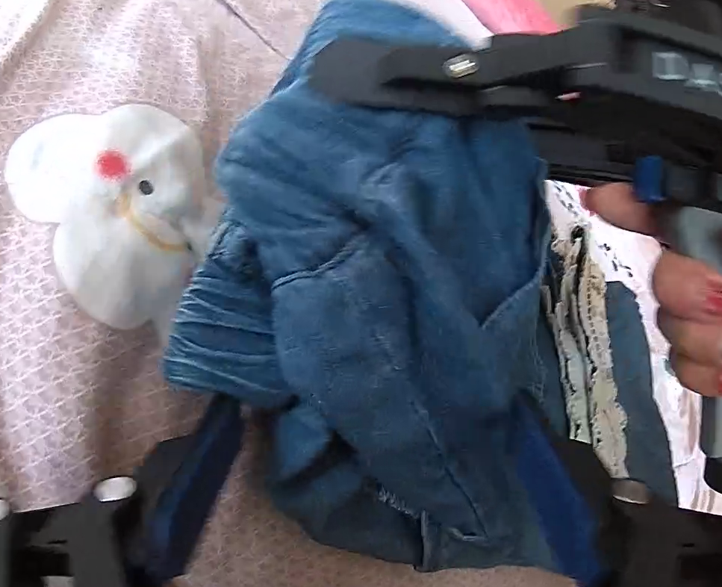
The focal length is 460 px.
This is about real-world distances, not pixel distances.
The Euclidean distance from the spot at pixel (139, 375) to the spot at pixel (125, 252) measures 1.3 inches.
The spot at pixel (139, 375) has a depth from the camera of 4.3 inches.
From the viewpoint of this photo, the spot at pixel (543, 78) is 3.4 inches away.
From where the picture was taken, the spot at pixel (708, 55) is about 2.4 inches away.
The z-distance from the camera to the spot at pixel (125, 252) is 4.4 inches.
The picture puts the spot at pixel (207, 73) at a depth of 6.5 inches.
